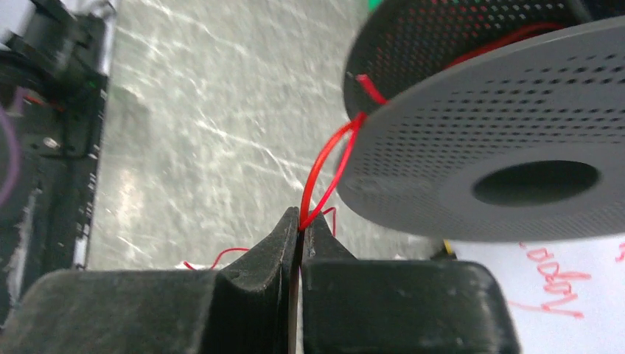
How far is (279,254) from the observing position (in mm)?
87

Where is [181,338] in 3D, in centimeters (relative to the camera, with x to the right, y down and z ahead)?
(-1.3, 1.5, 2.9)

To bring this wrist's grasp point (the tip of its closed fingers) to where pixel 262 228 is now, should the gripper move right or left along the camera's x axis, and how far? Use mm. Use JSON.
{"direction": "left", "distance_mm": 72}

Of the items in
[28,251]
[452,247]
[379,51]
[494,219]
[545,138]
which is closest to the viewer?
[545,138]

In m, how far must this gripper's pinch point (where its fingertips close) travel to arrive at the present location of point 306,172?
0.327

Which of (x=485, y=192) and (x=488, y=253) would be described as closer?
(x=485, y=192)

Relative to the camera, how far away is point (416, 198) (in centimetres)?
18.1

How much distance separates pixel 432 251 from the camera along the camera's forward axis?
1.629ft

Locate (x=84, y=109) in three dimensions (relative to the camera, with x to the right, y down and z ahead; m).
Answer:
(-0.306, -0.086, 0.414)

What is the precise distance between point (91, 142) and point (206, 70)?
18.2 cm

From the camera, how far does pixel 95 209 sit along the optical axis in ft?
1.327

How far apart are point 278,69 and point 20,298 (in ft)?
1.434

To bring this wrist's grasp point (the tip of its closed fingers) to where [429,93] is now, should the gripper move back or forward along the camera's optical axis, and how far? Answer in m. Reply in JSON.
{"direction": "back", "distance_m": 0.043}

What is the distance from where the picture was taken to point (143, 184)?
422 millimetres

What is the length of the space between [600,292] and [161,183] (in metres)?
0.559

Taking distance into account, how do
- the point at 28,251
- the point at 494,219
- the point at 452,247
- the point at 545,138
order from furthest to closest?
the point at 452,247 → the point at 28,251 → the point at 494,219 → the point at 545,138

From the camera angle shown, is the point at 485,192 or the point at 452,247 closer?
the point at 485,192

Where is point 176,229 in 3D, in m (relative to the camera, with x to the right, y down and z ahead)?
(-0.187, 0.072, 0.421)

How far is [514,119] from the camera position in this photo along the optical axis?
0.377 ft

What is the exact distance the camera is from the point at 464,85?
10.1 cm

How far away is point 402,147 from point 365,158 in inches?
0.72

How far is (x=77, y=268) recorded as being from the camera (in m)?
0.387

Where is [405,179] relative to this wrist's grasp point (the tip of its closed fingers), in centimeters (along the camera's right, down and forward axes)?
(5.0, -1.7, 1.3)

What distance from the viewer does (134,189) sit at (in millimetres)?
419

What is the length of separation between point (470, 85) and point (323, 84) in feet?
1.389

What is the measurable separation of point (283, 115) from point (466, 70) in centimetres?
40.3

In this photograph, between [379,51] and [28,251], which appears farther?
[28,251]
